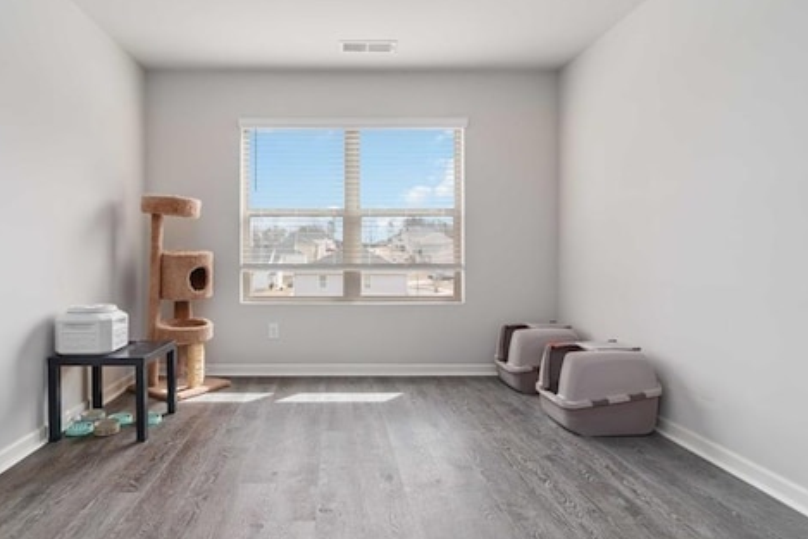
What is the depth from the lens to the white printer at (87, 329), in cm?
274.8
